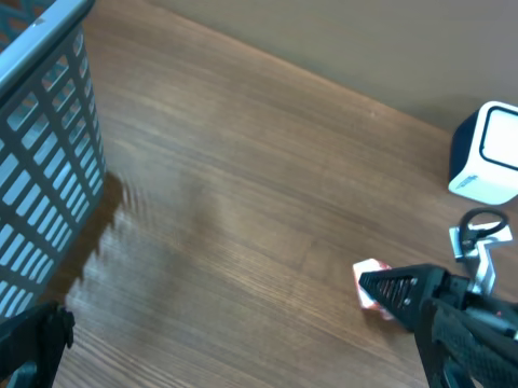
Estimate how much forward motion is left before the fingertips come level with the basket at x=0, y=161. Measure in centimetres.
13.5

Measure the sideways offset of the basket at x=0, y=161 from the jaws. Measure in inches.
left 6.0

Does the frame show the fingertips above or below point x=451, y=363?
above

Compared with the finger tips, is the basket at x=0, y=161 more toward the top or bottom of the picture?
top

